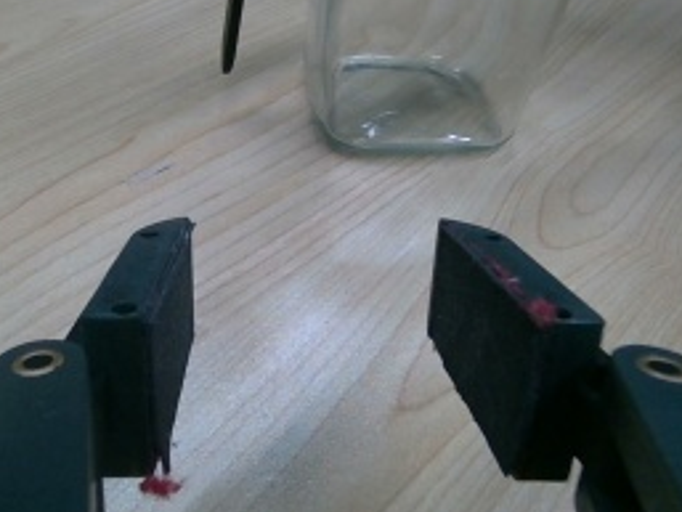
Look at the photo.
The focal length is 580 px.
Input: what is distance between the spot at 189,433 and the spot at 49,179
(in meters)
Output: About 0.102 metres
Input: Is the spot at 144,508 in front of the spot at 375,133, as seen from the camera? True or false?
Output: True
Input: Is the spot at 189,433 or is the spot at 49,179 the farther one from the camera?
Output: The spot at 49,179
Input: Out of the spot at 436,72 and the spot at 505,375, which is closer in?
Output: The spot at 505,375
